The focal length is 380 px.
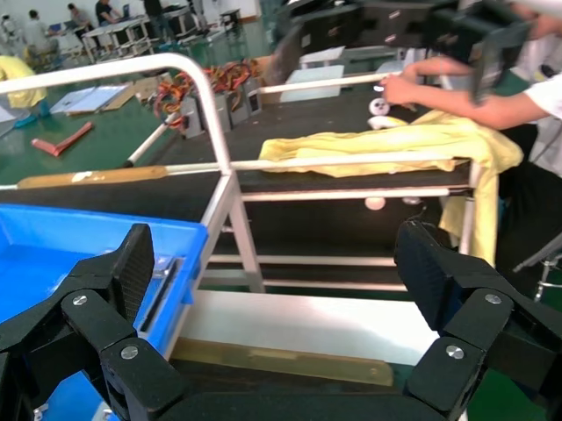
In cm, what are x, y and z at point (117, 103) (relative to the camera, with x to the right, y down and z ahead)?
(-214.6, -139.6, 484.8)

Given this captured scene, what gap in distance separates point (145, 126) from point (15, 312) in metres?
4.000

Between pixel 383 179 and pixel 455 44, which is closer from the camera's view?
pixel 455 44

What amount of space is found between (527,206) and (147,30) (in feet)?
19.132

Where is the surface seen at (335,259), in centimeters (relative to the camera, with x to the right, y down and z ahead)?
(18.4, 17.0, 134.3)

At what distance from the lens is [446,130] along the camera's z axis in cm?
106.5

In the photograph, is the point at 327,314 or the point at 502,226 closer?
the point at 327,314

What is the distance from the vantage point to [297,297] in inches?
29.87

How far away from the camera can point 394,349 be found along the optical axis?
25.71 inches

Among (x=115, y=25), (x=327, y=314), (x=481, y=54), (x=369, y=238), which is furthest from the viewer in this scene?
(x=115, y=25)

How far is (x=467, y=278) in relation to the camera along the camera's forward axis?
119 mm

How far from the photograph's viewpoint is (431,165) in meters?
1.042

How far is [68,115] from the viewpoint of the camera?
458.6 centimetres

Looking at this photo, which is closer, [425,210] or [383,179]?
[383,179]

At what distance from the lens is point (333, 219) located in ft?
5.103

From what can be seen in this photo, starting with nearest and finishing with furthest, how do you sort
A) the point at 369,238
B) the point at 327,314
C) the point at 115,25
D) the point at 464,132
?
the point at 327,314 → the point at 464,132 → the point at 369,238 → the point at 115,25

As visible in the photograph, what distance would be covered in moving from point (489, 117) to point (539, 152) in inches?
8.77

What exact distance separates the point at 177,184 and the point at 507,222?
100.2 centimetres

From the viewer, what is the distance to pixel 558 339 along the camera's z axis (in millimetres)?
97

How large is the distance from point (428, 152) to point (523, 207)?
378mm

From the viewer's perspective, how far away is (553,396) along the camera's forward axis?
0.326 ft

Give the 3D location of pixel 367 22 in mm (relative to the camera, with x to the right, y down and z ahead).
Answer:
(59, -129, 267)

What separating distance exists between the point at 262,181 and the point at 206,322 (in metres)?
0.524
